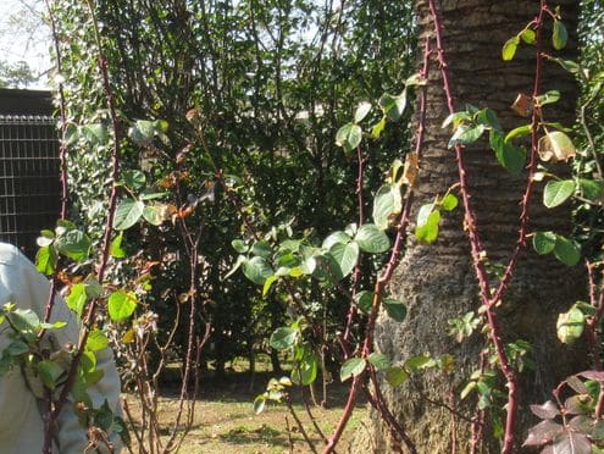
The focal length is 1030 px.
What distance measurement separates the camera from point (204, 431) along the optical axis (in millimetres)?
6444

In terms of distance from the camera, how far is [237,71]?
7846mm

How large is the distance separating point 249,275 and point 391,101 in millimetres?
395

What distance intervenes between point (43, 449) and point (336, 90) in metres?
6.18

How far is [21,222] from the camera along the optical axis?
29.4 feet

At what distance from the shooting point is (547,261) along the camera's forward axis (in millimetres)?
4489

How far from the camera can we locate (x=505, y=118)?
4.44 meters

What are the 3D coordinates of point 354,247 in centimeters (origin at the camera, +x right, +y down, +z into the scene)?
(8, 3, 165)

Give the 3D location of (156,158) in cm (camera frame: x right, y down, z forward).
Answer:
(-98, -45, 696)

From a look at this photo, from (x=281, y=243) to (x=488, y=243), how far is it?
258 cm

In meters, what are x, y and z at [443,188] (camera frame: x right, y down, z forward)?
(0.62, -0.16, 4.60)

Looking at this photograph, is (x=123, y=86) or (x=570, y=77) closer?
(x=570, y=77)

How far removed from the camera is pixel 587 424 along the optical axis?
1.53 m

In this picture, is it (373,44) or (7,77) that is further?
(7,77)

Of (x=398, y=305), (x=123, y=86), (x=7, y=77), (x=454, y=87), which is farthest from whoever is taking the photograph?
(x=7, y=77)

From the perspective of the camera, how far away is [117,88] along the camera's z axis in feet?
24.6

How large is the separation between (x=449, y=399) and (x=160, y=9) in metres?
4.45

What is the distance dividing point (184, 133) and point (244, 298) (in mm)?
1473

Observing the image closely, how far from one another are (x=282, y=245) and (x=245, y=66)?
6.18 meters

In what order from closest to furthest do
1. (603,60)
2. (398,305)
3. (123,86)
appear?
1. (398,305)
2. (603,60)
3. (123,86)

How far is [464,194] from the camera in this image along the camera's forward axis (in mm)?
1791

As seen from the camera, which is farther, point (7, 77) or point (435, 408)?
point (7, 77)

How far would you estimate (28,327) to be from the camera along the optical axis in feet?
5.88
